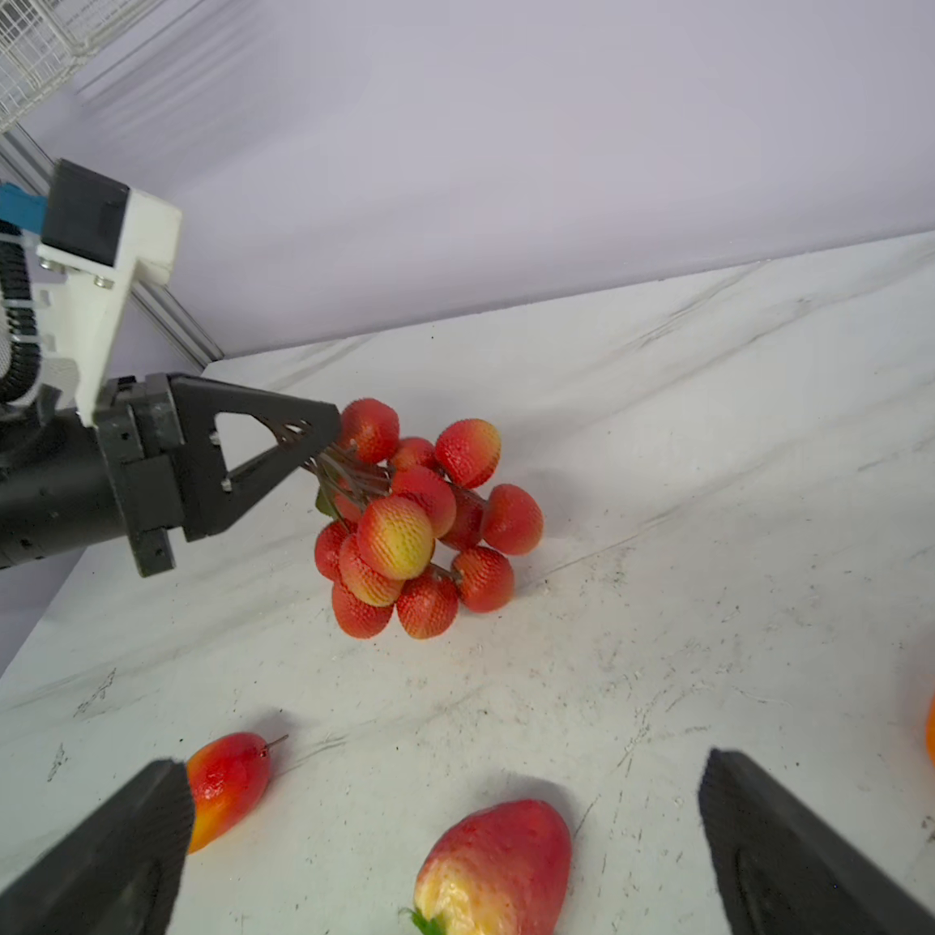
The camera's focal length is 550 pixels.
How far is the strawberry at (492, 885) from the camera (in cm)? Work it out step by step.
True size ≈ 6.7 cm
Opposite edges: (416, 885), (566, 885)
Apparent size = 566 - 416 = 150 px
Depth = focal length * true size / apparent size = 550 * 6.7 / 150 = 24.6 cm
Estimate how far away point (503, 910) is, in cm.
22.4
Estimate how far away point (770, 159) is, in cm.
39.6
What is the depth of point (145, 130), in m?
0.555
